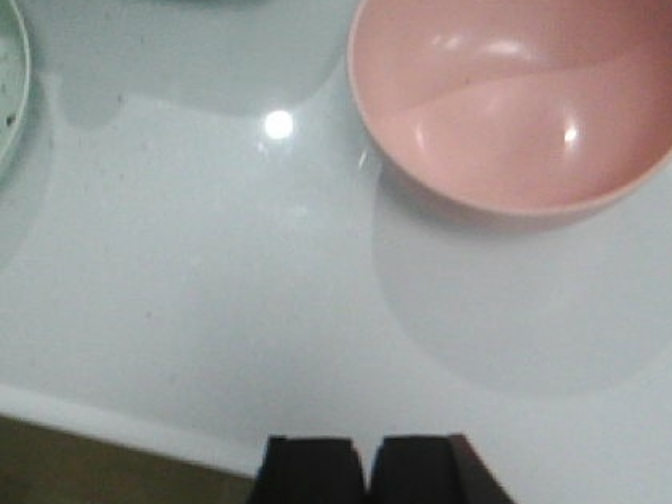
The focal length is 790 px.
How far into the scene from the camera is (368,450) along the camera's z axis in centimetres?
30.0

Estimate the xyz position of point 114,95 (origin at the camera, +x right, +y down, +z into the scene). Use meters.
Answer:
(-0.102, -0.072, 0.370)

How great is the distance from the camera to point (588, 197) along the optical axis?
1.055 ft

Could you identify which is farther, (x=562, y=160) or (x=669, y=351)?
(x=562, y=160)

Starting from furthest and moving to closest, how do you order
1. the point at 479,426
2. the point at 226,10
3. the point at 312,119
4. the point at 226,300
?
the point at 226,10, the point at 312,119, the point at 226,300, the point at 479,426

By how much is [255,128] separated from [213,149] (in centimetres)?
2.1

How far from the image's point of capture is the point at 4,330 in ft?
1.06

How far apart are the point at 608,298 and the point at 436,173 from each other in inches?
3.48

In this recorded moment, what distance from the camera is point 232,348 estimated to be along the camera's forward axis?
0.32 metres

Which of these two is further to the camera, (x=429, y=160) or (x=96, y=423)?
(x=429, y=160)

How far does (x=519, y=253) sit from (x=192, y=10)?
0.20 metres

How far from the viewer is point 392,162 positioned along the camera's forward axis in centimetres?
28.9

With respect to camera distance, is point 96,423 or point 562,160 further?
point 562,160

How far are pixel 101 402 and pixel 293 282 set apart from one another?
90mm

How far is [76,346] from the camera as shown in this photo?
1.050 feet

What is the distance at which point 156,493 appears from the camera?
1088 millimetres

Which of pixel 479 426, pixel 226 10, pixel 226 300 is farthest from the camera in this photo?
pixel 226 10

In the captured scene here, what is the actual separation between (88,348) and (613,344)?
0.21 m

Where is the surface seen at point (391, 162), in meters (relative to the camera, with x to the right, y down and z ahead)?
(0.020, -0.033, 0.292)

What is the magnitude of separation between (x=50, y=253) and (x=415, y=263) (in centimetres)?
15.5

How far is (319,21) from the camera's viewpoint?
1.261 ft

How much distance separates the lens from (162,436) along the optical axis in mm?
304

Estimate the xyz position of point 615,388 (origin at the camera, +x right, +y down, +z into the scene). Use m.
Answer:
(0.111, 0.054, 0.309)
